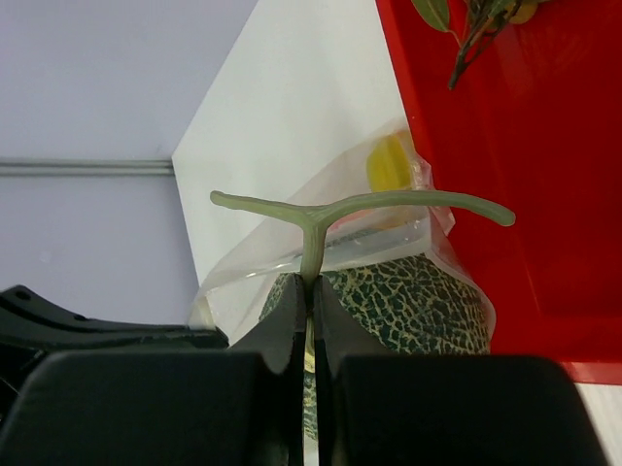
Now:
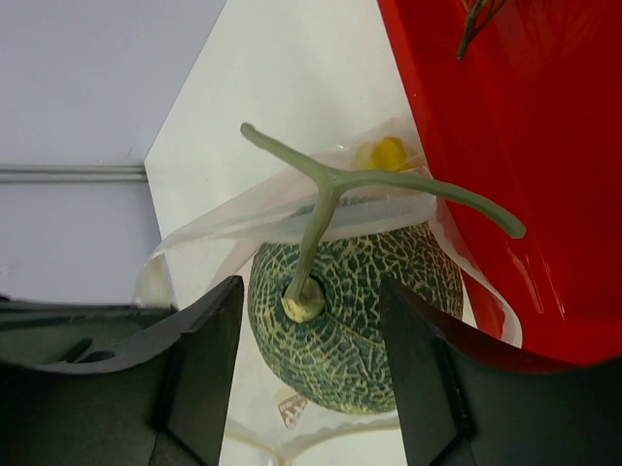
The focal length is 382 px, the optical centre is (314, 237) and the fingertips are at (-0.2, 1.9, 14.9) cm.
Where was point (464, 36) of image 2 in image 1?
[455, 70]
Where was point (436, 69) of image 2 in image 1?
[433, 93]
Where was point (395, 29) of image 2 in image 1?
[396, 53]
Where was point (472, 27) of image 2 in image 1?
[462, 62]
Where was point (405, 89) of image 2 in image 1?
[405, 110]
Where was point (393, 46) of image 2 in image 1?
[394, 67]
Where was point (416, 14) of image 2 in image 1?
[416, 43]
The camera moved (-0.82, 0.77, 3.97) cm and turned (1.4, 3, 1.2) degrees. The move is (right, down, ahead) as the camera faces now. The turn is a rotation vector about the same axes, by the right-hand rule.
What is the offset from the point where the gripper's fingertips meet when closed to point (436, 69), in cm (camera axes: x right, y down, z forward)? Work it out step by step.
In image 1: (433, 93)
Lens distortion: small
Without the rotation = (433, 93) rotated by (-1.4, -3, -1.2) degrees = (408, 103)
Shift in y = 103 − 69 = 34 px
Pixels from centre = 103 − 237 = -134 px
Depth = (focal length × move down − pixels from centre × move ahead) / shift = (382 × 0.77 − (-134) × 3.97) / 34 = (294.14 − (-531.98)) / 34 = 826.12 / 34 = 24.3 cm
Right of the camera = (x − centre x) × depth / focal length = (436 − 314) × 24.3 / 382 = 7.8 cm
Down from the camera = (y − centre y) × depth / focal length = (69 − 237) × 24.3 / 382 = -10.7 cm
From the fingertips = (right, down, depth) − fingertips = (7.8, -10.7, 24.3) − (-0.2, 1.9, 14.9) = (8.0, -12.6, 9.4) cm
Would closing now pinch that exact spot? no
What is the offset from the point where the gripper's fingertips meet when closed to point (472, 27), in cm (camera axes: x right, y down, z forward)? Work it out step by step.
In image 1: (462, 62)
Lens distortion: small
Without the rotation = (462, 62) rotated by (-1.4, -3, -1.2) degrees = (435, 73)
Shift in y = 73 − 27 = 46 px
Pixels from centre = 73 − 237 = -164 px
Depth = (focal length × move down − pixels from centre × move ahead) / shift = (382 × 0.77 − (-164) × 3.97) / 46 = (294.14 − (-651.08)) / 46 = 945.22 / 46 = 20.5 cm
Right of the camera ≈ 8.6 cm
Down from the camera ≈ -11.4 cm
From the fingertips = (right, down, depth) − fingertips = (8.6, -11.4, 20.5) − (-0.2, 1.9, 14.9) = (8.8, -13.3, 5.6) cm
Would closing now pinch that exact spot? no
